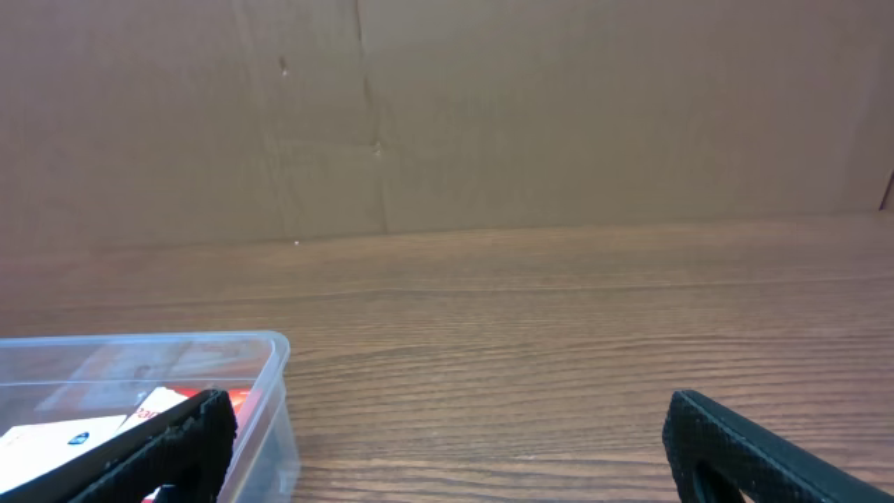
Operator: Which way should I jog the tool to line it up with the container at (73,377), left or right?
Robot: Left.
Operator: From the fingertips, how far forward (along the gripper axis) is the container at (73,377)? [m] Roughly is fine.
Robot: About 0.16 meters.
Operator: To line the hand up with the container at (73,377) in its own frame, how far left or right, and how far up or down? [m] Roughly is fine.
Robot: Left: 0.25 meters and down: 0.13 meters.
